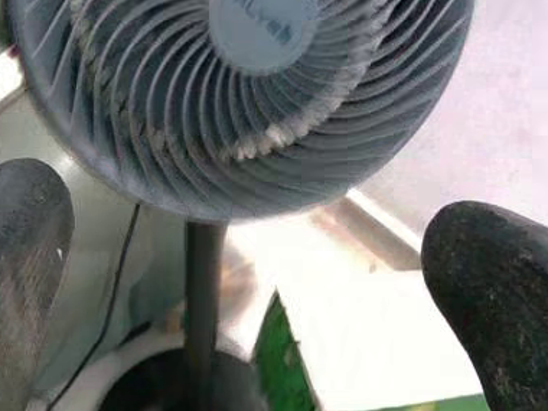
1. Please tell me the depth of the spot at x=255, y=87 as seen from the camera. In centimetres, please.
That's 32.0 cm.
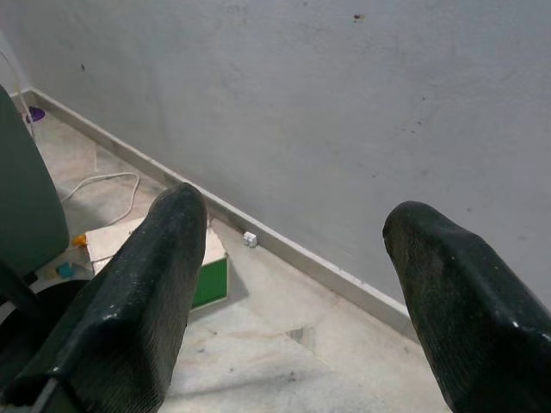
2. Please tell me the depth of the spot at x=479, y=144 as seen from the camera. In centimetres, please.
That's 51.1 cm.
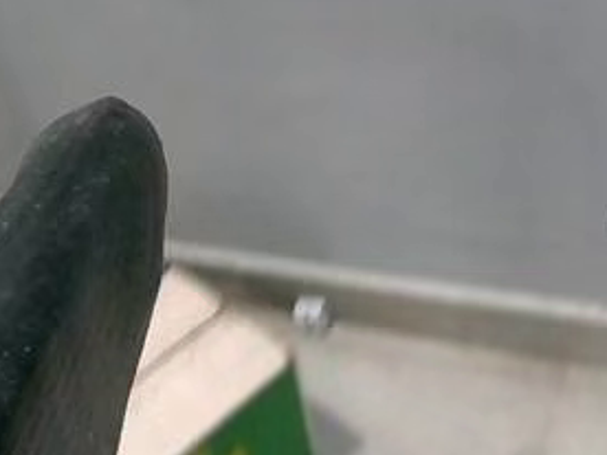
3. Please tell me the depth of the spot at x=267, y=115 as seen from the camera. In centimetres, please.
That's 90.8 cm.
